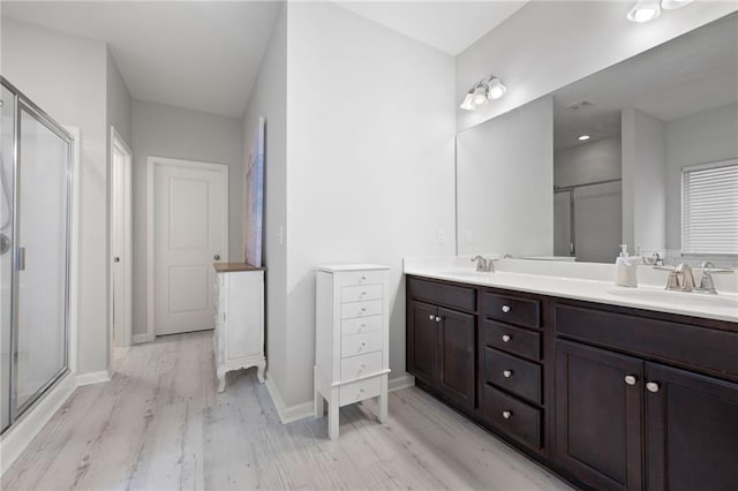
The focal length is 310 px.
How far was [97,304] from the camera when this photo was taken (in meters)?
2.52

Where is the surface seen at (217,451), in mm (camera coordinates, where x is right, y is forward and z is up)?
(-802, 1633, -1089)

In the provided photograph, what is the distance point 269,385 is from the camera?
7.70ft

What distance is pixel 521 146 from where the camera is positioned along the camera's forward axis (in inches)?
87.1

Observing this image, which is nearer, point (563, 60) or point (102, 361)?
point (563, 60)

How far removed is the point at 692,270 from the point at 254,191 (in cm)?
293

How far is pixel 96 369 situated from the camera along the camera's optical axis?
2.48 m

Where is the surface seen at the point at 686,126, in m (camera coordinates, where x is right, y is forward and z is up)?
(1.51, 1.47, 0.57)

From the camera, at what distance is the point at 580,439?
1295 millimetres

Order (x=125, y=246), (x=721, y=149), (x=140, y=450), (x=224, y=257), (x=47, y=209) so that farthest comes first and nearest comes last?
1. (x=224, y=257)
2. (x=125, y=246)
3. (x=47, y=209)
4. (x=140, y=450)
5. (x=721, y=149)

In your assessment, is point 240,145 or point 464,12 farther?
point 240,145

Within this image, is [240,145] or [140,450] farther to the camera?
[240,145]

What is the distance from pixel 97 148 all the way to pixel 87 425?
2.06m

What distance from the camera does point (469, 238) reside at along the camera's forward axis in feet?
8.33

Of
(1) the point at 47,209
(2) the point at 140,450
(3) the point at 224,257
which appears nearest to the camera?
(2) the point at 140,450

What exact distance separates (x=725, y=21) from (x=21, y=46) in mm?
4276

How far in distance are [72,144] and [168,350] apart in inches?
80.7

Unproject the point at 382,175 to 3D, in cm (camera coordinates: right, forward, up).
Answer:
(10, 227, 51)

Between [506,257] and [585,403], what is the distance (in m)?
1.18

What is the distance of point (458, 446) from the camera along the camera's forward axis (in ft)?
5.46

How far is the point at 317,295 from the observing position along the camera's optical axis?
76.1 inches

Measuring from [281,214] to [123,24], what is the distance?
1987 millimetres

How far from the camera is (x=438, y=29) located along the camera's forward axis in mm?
2330
